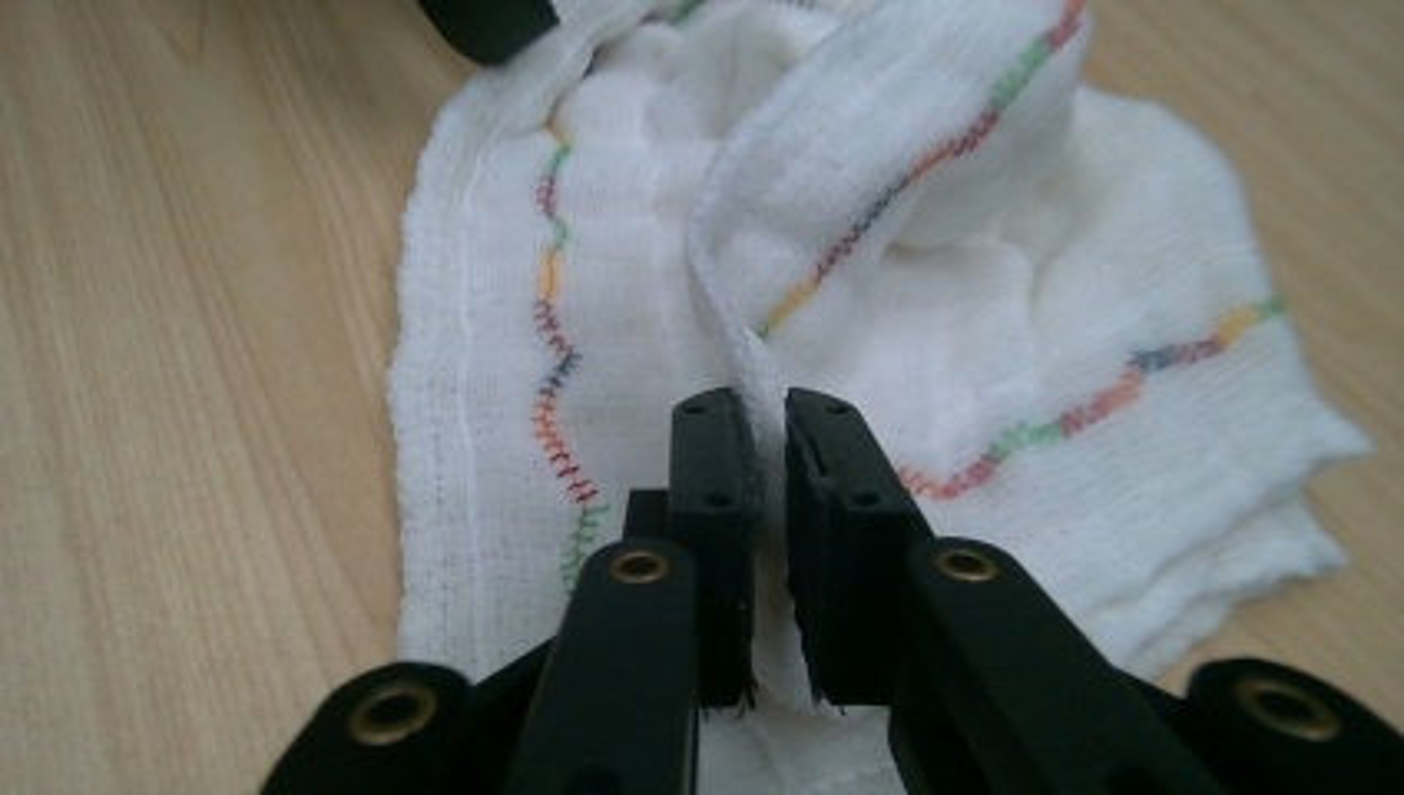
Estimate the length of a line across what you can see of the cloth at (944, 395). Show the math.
True span ≈ 17.9 cm
Edge pixels: (392, 395), (1316, 395)
Span in the image = 1316 - 392 = 924 px
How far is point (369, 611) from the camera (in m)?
0.114
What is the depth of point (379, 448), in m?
0.127
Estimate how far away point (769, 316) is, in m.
0.122
